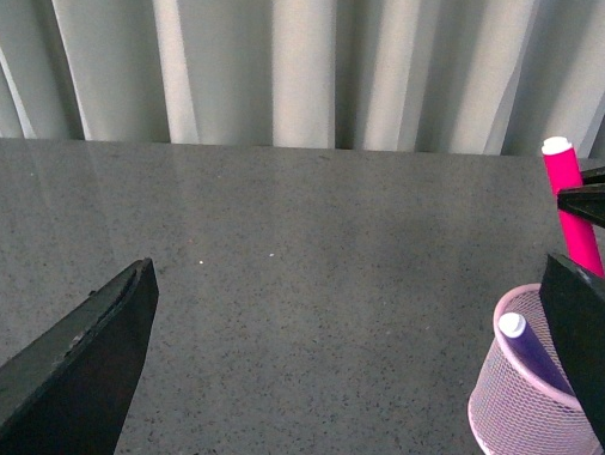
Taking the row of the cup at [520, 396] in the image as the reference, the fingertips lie above it.
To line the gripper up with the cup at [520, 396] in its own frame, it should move 116 millimeters to the right and 172 millimeters down.
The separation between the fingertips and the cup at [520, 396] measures 227 millimeters.
